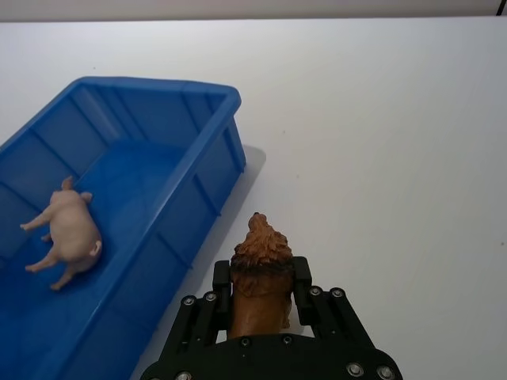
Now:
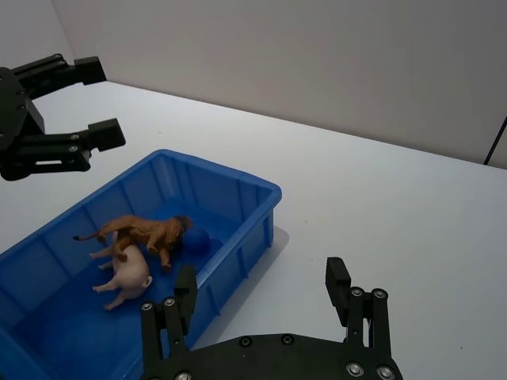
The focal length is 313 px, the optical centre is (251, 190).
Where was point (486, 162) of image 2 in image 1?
[499, 12]
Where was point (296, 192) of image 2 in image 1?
[267, 100]
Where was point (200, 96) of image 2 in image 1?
[136, 15]
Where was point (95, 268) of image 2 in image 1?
[37, 241]
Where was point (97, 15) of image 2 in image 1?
out of view
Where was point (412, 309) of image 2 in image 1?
[432, 210]
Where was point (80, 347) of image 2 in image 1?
[28, 342]
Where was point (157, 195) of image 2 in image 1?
[95, 140]
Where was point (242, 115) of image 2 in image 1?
[190, 26]
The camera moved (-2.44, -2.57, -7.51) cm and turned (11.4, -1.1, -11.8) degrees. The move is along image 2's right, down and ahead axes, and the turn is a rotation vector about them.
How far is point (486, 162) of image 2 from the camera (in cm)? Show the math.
In image 1: (499, 12)
Lens distortion: small
Without the rotation = (499, 12) rotated by (-11.4, 1.1, 11.8) degrees = (514, 134)
Parallax in x = 514 − 486 = 28 px
Pixels from centre = 514 − 251 = 263 px
Depth = (focal length × move right − pixels from centre × move ahead) / parallax = (313 × (-2.44) − 263 × (-7.51)) / 28 = (-763.72 − (-1975.13)) / 28 = 1211.41 / 28 = 43.3 cm
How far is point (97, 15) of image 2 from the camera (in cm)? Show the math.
In image 1: out of view, so can't triangulate
Estimated depth ≈ 70.1 cm
